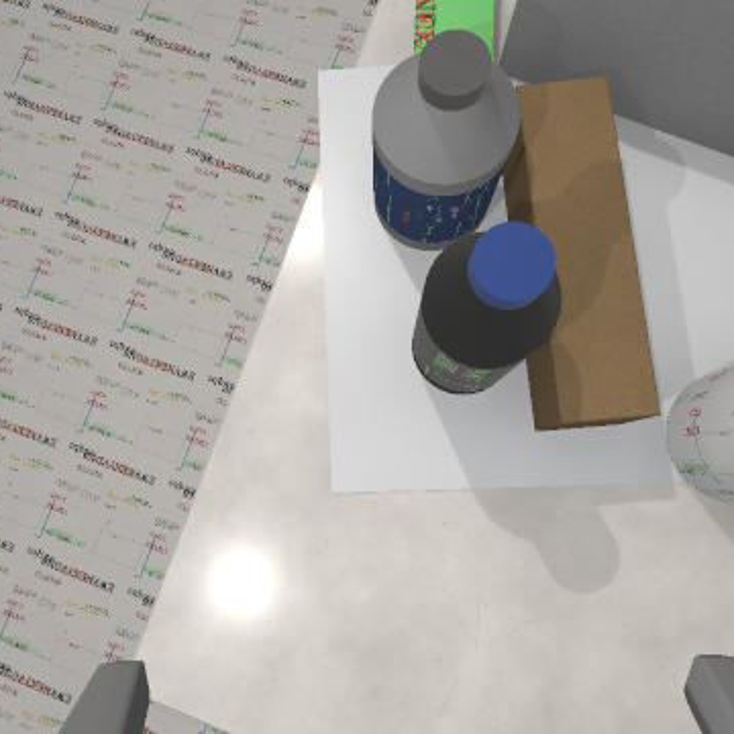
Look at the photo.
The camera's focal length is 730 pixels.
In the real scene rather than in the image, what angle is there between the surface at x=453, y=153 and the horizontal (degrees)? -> 53°.
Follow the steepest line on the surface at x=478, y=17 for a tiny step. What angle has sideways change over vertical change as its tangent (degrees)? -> 90°.
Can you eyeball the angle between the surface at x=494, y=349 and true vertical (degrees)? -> 26°.
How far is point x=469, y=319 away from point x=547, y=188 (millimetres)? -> 124 mm.
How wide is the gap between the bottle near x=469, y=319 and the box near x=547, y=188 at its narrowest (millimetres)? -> 6 mm.
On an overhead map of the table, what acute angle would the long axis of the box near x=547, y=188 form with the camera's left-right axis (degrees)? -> 85°.
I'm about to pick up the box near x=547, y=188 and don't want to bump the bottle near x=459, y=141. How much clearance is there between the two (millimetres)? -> 9 mm.
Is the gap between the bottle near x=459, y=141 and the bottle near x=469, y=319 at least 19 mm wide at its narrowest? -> Yes.
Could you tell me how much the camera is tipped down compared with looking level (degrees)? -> 81°.
